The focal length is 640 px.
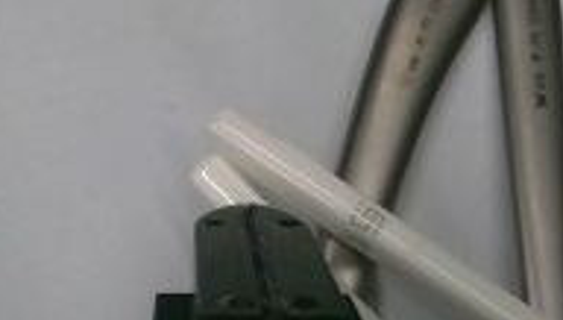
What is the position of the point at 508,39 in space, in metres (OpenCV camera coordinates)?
(0.046, -0.024, 0.141)

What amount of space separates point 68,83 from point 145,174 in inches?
1.15

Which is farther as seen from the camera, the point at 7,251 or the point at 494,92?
the point at 494,92

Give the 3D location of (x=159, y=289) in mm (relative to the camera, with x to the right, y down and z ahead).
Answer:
(-23, 24, 116)

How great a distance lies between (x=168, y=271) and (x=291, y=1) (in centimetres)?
6.8

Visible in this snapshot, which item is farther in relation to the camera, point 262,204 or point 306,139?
point 306,139

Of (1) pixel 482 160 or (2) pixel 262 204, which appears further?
(1) pixel 482 160

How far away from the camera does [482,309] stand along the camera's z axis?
3.68 inches

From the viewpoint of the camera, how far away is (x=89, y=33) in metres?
0.143

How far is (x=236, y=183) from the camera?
0.101m

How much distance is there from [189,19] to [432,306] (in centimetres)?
8.2

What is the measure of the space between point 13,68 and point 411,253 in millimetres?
96

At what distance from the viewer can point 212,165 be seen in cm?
11.3

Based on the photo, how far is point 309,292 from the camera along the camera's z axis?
0.075 m

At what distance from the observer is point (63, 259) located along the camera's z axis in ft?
0.387

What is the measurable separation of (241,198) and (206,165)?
0.074ft

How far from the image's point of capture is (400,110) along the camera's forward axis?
0.129 m

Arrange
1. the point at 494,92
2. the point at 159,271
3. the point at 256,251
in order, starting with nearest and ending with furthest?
the point at 256,251, the point at 159,271, the point at 494,92

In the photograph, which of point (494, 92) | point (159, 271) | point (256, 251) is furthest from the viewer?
point (494, 92)

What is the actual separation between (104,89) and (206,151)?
2.8 centimetres

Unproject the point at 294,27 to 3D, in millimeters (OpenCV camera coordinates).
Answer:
(2, -29, 145)

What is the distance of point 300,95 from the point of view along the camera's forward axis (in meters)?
0.137

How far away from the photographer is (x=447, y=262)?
9.5 cm
